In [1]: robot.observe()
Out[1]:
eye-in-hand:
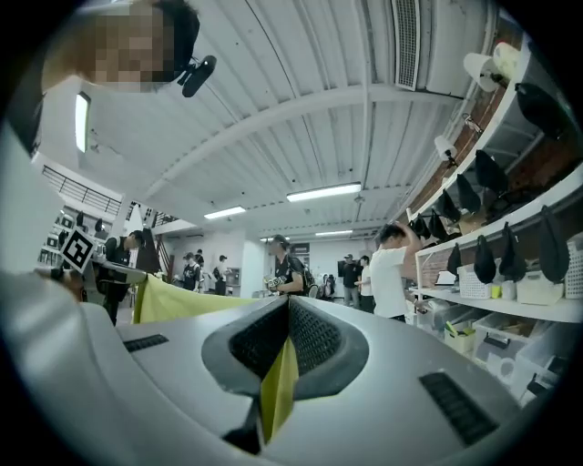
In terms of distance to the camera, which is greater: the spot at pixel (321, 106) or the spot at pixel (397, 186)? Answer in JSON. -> {"estimate": "spot at pixel (397, 186)"}
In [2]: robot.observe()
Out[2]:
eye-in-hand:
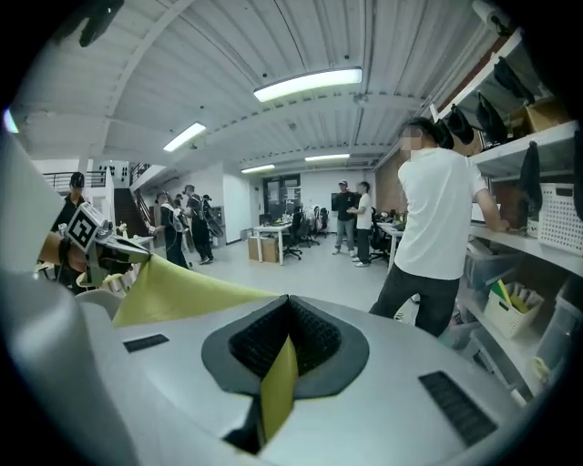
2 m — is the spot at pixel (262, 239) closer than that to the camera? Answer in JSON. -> {"estimate": false}
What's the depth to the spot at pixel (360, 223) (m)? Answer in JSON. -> {"estimate_m": 2.36}
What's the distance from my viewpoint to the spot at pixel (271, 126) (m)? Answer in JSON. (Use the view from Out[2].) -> {"estimate_m": 2.46}
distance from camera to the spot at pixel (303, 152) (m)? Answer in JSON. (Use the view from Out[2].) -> {"estimate_m": 3.79}
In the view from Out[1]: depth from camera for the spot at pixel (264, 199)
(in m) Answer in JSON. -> {"estimate_m": 3.09}
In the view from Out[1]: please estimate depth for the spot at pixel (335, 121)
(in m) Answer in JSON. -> {"estimate_m": 1.31}
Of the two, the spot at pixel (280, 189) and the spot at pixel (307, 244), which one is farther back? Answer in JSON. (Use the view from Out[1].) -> {"estimate": "spot at pixel (307, 244)"}
